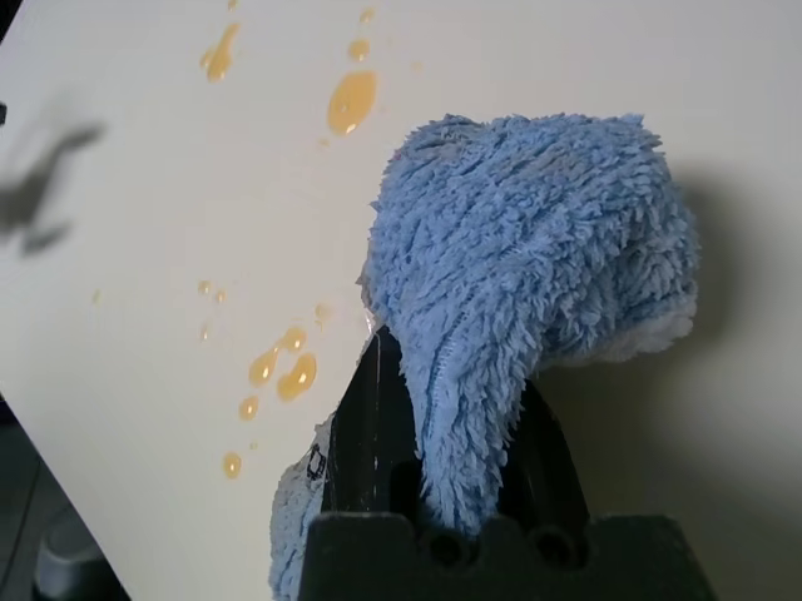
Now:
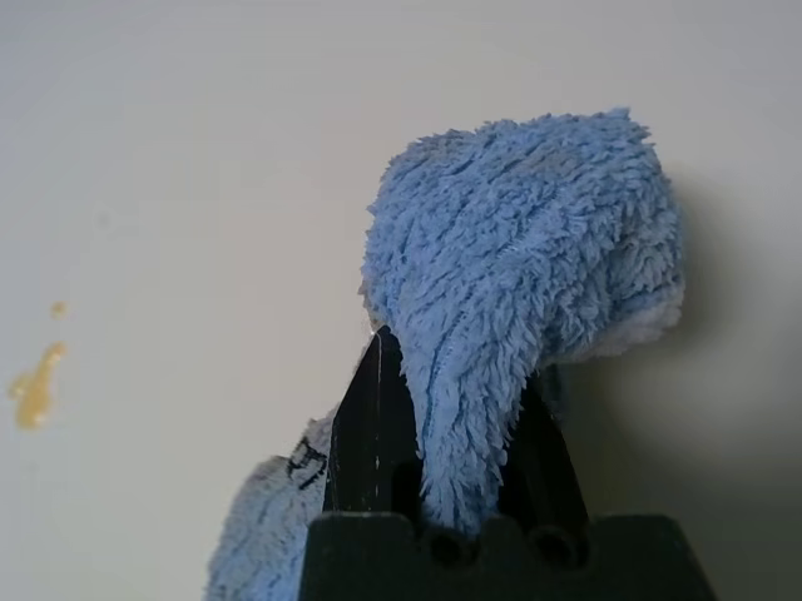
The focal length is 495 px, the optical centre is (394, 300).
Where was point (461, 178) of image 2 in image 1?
moved
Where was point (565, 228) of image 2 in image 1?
moved
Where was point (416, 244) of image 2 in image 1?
moved
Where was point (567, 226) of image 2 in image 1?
moved
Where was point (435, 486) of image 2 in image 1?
moved
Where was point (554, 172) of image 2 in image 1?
moved
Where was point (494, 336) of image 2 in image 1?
moved
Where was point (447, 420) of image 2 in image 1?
moved
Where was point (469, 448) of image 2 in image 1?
moved
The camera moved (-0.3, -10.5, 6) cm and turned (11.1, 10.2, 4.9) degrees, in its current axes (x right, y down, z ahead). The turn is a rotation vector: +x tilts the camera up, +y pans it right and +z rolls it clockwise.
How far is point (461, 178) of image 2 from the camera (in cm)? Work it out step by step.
Match in image 1: it moved, so can't triangulate
Depth by eye ~ 9.5 cm
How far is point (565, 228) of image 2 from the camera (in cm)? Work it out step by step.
Match in image 1: it moved, so can't triangulate
Depth by eye ~ 8.4 cm
